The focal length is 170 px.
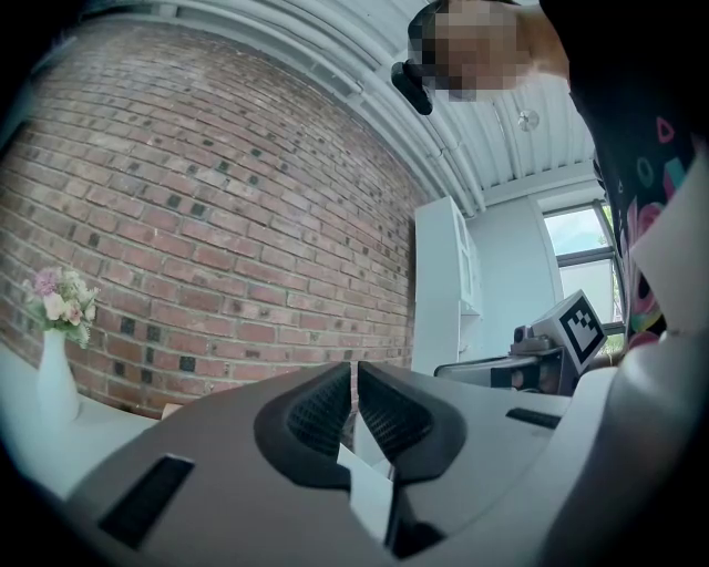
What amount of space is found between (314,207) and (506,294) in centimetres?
201.3

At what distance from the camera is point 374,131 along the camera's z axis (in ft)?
3.624

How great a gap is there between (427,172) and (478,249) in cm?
109.6

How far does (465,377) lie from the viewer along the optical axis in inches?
5.32

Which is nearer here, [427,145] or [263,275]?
[263,275]

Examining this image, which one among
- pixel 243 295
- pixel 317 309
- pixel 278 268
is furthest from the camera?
pixel 317 309

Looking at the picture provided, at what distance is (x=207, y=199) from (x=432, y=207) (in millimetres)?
1210

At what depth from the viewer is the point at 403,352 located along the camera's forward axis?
94.6 centimetres

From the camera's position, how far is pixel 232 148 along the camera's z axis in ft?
1.404

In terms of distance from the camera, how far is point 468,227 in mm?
1907

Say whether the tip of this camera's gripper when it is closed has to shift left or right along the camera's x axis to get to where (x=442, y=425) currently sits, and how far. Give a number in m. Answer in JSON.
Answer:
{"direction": "right", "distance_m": 0.021}

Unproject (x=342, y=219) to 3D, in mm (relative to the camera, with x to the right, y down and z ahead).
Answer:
(-54, -283, 742)

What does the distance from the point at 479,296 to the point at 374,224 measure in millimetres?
1128

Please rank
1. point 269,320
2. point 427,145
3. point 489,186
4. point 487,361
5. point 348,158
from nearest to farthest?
point 487,361 → point 269,320 → point 348,158 → point 427,145 → point 489,186

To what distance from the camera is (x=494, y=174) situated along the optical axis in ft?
5.091

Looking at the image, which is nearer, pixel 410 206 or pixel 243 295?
pixel 243 295

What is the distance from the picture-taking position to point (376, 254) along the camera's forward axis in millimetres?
871

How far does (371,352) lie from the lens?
0.765 m

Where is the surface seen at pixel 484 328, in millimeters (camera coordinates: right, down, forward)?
(1358, 493, 1466)

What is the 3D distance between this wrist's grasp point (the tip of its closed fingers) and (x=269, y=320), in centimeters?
46.9

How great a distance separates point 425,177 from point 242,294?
1.924 meters

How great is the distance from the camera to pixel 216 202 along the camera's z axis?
40.3cm

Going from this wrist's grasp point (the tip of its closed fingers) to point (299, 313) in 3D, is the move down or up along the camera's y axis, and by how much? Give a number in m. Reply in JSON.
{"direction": "down", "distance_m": 0.059}

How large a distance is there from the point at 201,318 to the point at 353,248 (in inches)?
25.03

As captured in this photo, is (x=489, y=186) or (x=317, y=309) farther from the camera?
(x=489, y=186)

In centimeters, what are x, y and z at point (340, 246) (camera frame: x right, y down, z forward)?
(-6.0, -15.2, 71.6)

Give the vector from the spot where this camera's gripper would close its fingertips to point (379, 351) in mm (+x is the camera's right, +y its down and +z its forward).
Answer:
(117, 301, 691)
